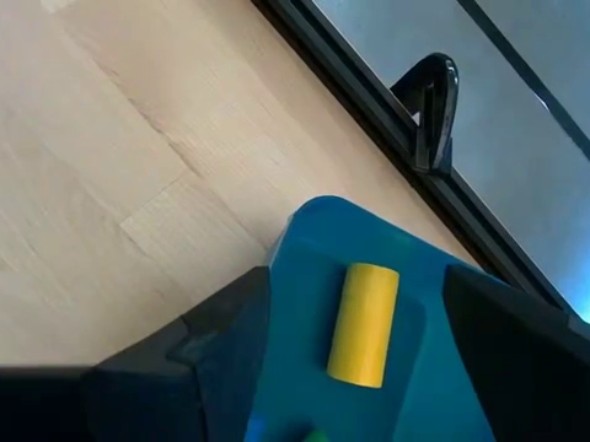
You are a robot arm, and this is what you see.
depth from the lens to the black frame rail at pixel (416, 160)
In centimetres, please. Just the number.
23.6
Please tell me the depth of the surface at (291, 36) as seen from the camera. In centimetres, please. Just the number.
25.0
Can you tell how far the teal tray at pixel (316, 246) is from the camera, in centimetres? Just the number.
22.9
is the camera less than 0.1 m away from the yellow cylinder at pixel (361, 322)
nope
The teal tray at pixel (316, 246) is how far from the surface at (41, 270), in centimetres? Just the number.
13.8
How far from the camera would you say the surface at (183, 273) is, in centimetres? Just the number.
21.3
